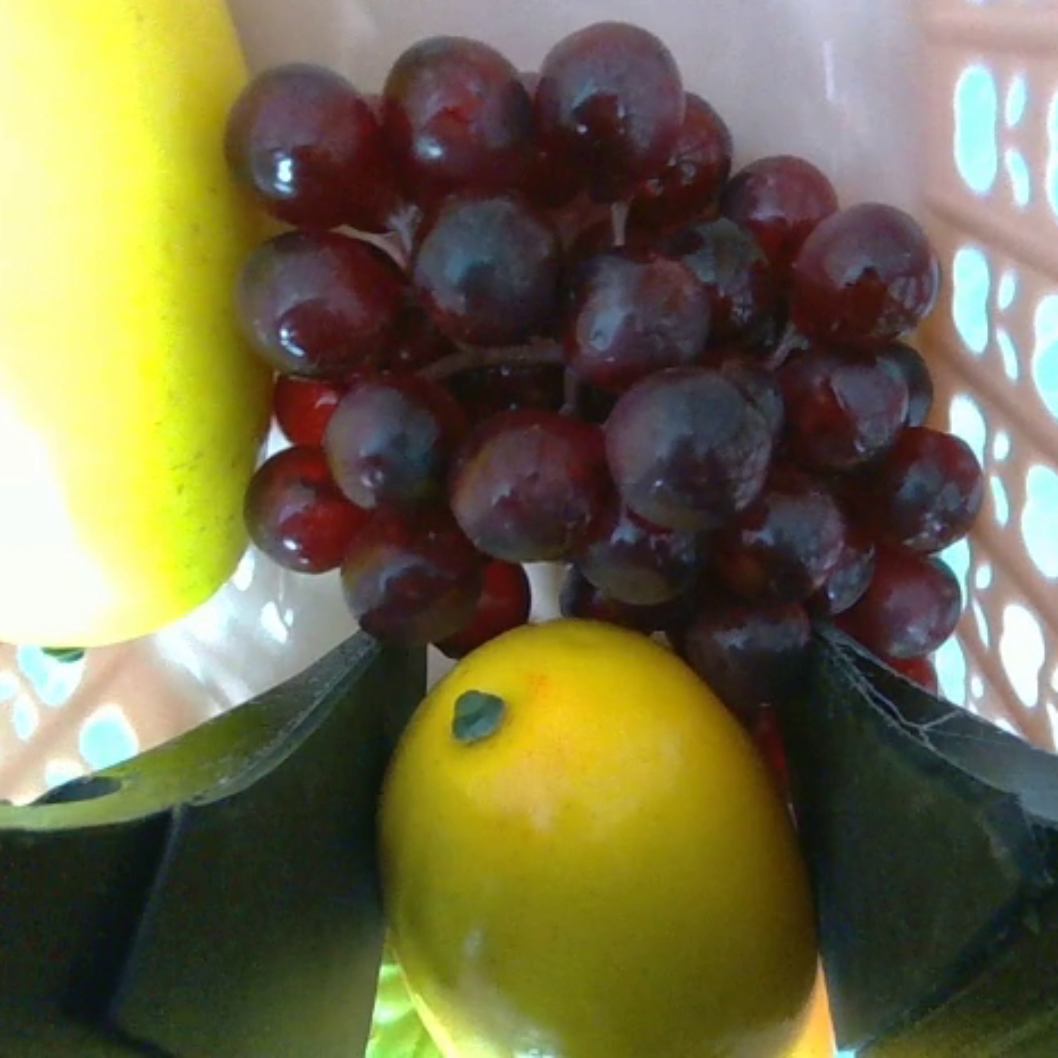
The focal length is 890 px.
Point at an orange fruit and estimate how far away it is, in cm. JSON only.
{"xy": [591, 879], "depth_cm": 9.6}
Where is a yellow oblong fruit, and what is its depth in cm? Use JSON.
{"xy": [44, 309], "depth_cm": 10.7}
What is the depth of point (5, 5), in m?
0.095
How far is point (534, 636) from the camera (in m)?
0.119
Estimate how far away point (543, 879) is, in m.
0.096
